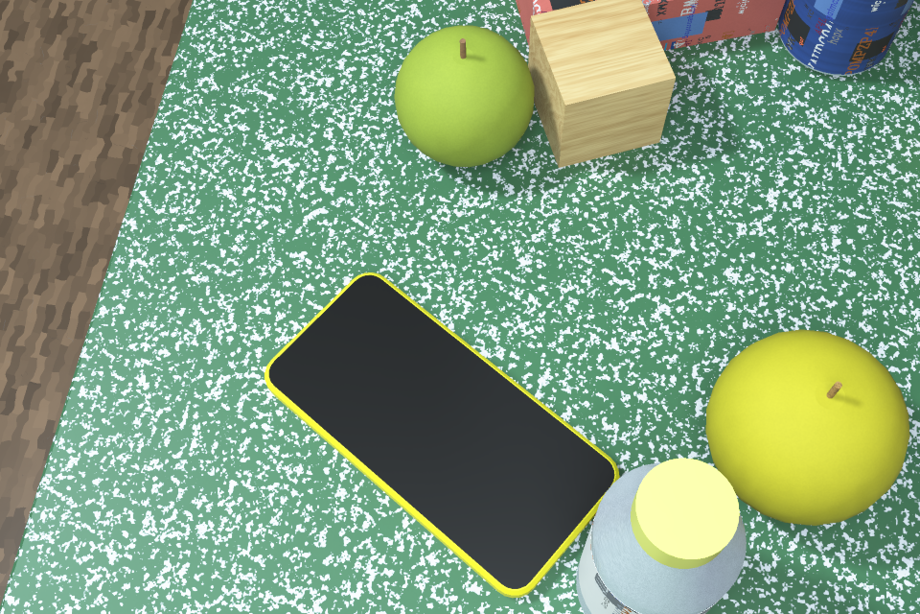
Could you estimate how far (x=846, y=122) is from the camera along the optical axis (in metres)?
0.511

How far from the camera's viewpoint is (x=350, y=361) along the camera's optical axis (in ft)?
1.500

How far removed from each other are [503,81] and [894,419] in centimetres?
20.4

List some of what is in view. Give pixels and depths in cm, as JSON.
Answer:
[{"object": "block", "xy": [599, 79], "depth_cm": 46.5}, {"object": "phone", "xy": [443, 433], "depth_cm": 44.3}]

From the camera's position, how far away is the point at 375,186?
1.647 feet

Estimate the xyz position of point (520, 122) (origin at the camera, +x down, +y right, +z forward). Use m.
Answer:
(-0.079, 0.026, 0.474)

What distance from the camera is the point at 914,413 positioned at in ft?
1.478

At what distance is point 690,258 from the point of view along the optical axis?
48.3cm

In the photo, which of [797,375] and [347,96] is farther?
[347,96]

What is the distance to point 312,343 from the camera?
0.461 metres

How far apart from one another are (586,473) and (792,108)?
0.206 m

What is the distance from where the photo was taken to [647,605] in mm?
343

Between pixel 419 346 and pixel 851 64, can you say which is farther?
pixel 851 64

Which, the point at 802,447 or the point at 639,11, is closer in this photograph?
the point at 802,447

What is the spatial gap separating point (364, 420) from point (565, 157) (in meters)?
0.151

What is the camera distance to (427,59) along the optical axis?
465 mm

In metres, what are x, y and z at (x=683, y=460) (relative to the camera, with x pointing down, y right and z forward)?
(0.046, 0.066, 0.328)

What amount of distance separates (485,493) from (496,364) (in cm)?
5.9
